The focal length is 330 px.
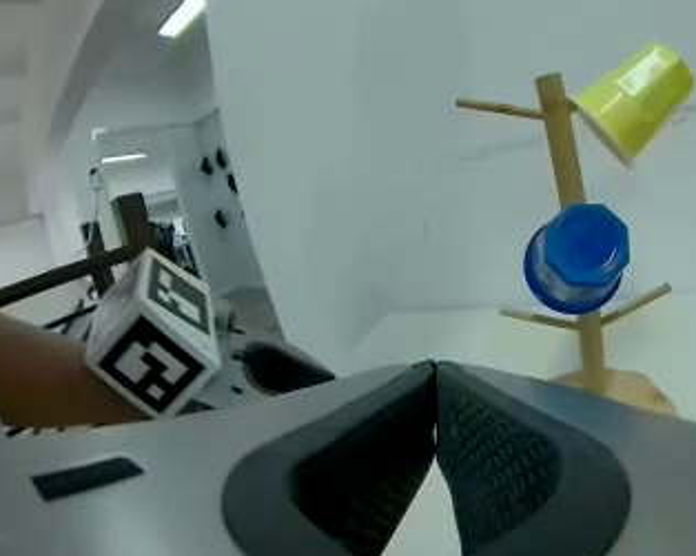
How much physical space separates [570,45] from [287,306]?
89.4 centimetres

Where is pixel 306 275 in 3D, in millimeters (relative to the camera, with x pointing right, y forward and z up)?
(-102, 860, 5)

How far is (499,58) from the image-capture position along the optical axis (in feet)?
1.332

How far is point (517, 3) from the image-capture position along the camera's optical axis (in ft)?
1.152

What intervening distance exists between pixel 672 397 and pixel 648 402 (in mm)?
34

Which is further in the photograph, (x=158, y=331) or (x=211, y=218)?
(x=211, y=218)

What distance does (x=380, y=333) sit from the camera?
65.6 centimetres

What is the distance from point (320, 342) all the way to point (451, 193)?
55.8 centimetres

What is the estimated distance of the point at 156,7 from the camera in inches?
100.48

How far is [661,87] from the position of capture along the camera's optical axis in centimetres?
13.0

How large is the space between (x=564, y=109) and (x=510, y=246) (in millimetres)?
361

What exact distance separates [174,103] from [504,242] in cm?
472.2

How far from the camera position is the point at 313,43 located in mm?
597

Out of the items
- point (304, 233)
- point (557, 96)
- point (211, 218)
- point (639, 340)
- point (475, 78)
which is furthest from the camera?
point (211, 218)

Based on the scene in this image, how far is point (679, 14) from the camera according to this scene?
21.5 centimetres

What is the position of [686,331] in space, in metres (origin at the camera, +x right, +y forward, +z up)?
(0.433, 0.306, -0.098)

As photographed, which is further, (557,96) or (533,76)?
(533,76)

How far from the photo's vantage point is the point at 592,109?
0.531 feet

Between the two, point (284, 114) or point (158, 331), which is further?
point (284, 114)

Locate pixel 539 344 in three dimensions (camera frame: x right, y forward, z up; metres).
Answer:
(0.272, 0.439, -0.108)

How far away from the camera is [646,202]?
357mm

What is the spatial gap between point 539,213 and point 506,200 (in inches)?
2.37

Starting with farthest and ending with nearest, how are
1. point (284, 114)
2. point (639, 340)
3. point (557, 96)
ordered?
point (284, 114) > point (639, 340) > point (557, 96)
